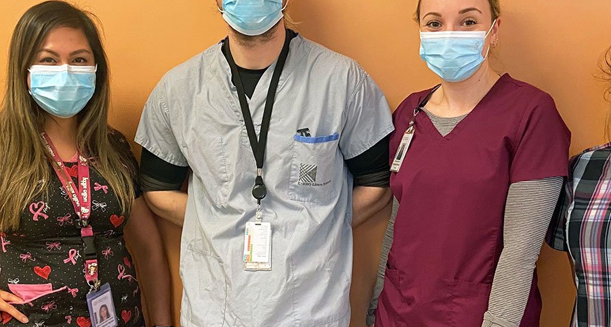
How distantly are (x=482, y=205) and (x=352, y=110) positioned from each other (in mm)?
472

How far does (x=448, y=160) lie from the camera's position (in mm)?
1587

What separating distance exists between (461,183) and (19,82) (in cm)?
124

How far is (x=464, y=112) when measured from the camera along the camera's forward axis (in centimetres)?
164

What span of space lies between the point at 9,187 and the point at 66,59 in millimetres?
383

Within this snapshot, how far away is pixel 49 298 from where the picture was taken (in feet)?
5.64

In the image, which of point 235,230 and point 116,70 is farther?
point 116,70

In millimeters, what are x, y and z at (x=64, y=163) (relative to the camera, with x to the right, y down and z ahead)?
(-693, -1, 1768)

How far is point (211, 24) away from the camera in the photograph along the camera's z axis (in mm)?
2060

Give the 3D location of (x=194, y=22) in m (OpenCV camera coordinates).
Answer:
(-0.38, -0.48, 2.06)

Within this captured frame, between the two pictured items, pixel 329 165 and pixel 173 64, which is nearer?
pixel 329 165

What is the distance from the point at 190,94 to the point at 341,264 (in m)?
0.68

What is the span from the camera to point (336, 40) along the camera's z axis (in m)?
2.00

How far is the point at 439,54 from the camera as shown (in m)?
1.57

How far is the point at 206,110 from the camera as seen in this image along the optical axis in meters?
1.77

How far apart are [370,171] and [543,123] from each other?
54cm

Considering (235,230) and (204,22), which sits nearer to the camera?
(235,230)

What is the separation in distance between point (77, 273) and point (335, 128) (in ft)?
2.74

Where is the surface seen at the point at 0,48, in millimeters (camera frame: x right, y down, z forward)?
(-1070, -405, 2148)

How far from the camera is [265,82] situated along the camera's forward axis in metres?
1.74

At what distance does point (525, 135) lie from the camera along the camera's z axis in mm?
1532
